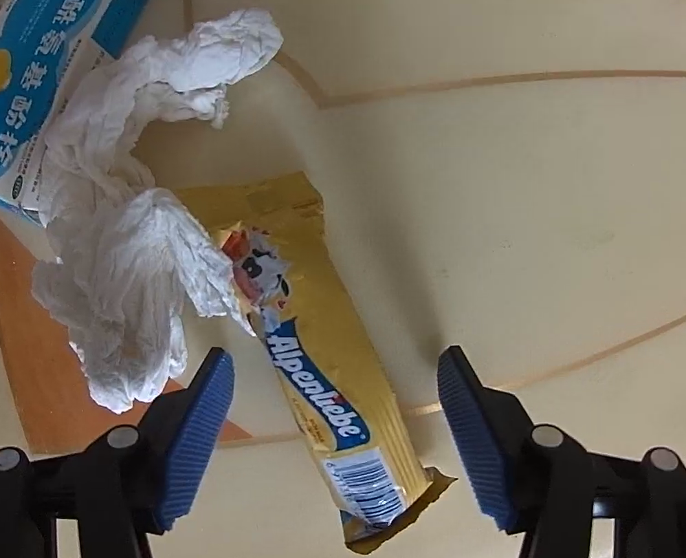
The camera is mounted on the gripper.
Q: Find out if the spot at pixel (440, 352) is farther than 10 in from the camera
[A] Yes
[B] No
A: B
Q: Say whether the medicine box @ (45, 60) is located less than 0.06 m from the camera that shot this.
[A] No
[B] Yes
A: A
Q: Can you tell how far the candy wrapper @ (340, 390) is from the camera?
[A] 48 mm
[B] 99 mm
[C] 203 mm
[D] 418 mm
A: B
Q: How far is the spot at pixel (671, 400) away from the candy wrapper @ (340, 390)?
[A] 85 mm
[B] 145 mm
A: B
